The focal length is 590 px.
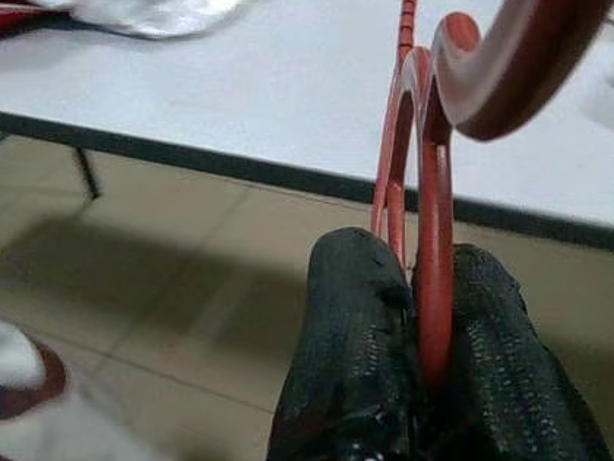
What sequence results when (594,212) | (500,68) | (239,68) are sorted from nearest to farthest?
(500,68)
(594,212)
(239,68)

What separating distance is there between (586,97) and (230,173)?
22.3 cm

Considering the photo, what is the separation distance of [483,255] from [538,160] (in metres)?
0.249

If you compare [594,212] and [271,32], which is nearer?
[594,212]

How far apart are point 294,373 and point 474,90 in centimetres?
3.6

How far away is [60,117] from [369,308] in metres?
0.343

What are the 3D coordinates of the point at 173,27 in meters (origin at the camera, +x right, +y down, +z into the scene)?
(-0.098, -0.150, 0.438)

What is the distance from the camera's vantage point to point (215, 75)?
0.397m

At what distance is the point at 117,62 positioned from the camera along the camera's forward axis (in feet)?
1.371

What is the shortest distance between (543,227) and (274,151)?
14.7 cm

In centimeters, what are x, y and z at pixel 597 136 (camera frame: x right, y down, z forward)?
(16.3, -5.3, 31.6)

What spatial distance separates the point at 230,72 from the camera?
0.400 m

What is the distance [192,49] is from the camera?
16.93 inches

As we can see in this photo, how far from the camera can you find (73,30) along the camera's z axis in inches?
18.29

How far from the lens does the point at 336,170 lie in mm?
308

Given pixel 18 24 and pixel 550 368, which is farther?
pixel 18 24

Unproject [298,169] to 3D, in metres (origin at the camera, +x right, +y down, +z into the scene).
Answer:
(-0.004, -0.033, 0.313)

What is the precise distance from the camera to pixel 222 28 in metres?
0.455

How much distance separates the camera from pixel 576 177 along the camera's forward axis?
29.1cm

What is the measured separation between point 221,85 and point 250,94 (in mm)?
24

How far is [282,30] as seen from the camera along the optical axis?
0.450m

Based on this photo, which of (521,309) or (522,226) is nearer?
(521,309)

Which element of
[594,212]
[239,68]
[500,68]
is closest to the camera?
[500,68]
